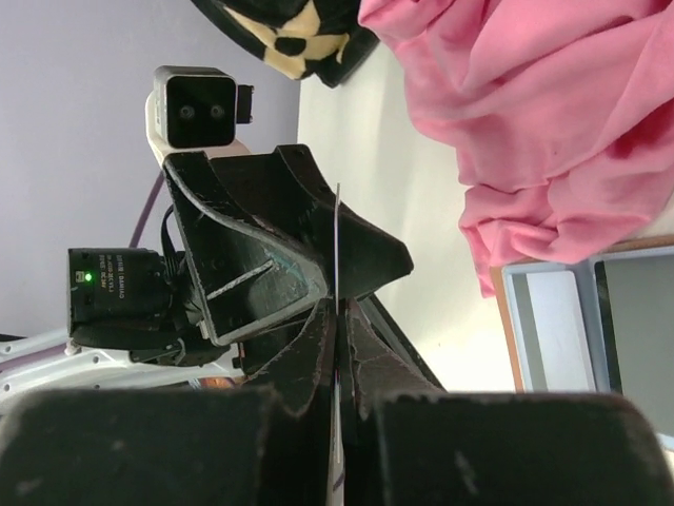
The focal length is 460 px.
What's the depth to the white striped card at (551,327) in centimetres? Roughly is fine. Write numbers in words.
Twenty-seven centimetres.

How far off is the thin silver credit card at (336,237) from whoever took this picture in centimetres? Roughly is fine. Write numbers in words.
Twenty-two centimetres.

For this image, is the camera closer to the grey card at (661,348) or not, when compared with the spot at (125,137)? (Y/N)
Y.

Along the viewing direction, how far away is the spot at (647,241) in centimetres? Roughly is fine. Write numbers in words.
Twenty-two centimetres.

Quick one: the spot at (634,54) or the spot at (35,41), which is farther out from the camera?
The spot at (35,41).

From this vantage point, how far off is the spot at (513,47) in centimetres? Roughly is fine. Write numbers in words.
Twenty-one centimetres.

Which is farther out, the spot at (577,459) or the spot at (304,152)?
The spot at (304,152).

